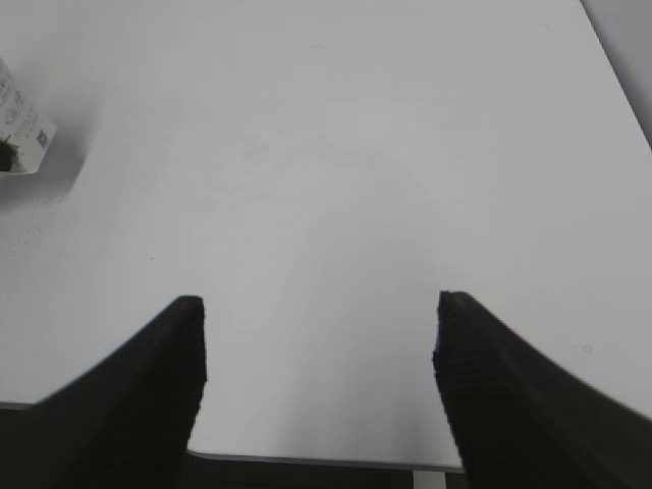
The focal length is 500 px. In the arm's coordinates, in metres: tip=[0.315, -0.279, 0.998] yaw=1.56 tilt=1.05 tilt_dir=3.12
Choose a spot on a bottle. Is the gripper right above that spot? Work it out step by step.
Bottle: pixel (20, 126)
Where the gripper would land: (313, 486)
Offset right in the picture ≈ -0.212 m
Offset up in the picture ≈ 0.229 m
Picture right, in the arm's axes = (cos(yaw), sin(yaw)) = (cos(1.56), sin(1.56)) = (0.011, 1.000)
Picture up, in the arm's axes = (-sin(yaw), cos(yaw)) = (-1.000, 0.011)
Move = offset right × picture right + offset up × picture up = -0.212 × (0.011, 1.000) + 0.229 × (-1.000, 0.011) = (-0.231, -0.209) m
New position = tip + move = (0.315, -0.279) + (-0.231, -0.209) = (0.084, -0.488) m
Length of the move = √((-0.231)² + (-0.209)²) = 0.312 m
Lined up (within 0.02 m)? 0.312 ≥ 0.02, so no
